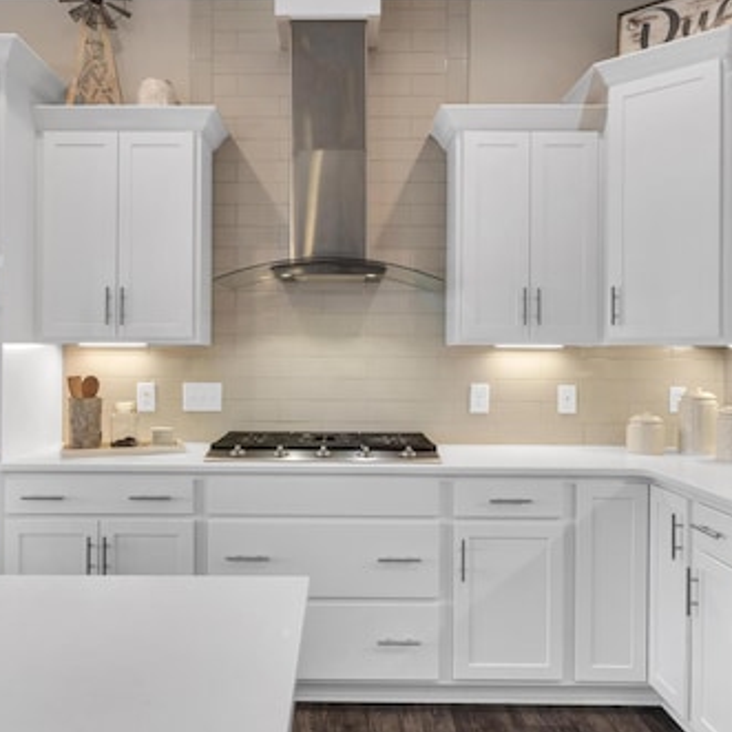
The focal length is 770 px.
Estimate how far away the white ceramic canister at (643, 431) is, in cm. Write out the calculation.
Endpoints: (645, 412), (645, 454)
Real span: about 17.3 cm
Span in pixels = 454 - 412 = 42 px
Depth = focal length * real span / span in pixels = 770 * 17.3 / 42 = 317.2 cm
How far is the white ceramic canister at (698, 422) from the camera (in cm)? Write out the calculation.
Endpoints: (700, 388), (694, 455)
Real span: about 27.4 cm
Span in pixels = sqrt((700 - 694)^2 + (455 - 388)^2) = 67 px
Depth = focal length * real span / span in pixels = 770 * 27.4 / 67 = 314.9 cm
